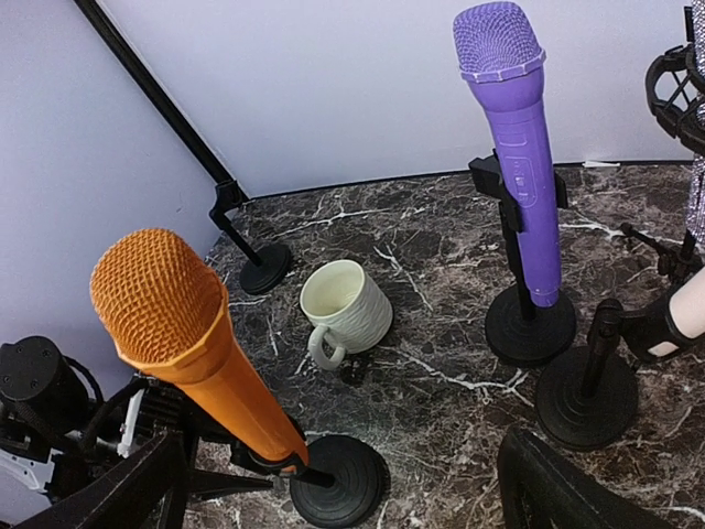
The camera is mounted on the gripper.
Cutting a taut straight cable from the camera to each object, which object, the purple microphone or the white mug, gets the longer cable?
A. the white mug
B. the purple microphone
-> A. the white mug
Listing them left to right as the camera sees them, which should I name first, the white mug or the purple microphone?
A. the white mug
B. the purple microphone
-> A. the white mug
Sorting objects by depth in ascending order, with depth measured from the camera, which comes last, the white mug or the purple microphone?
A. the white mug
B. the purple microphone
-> A. the white mug
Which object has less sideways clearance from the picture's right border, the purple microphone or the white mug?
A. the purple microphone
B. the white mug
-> A. the purple microphone
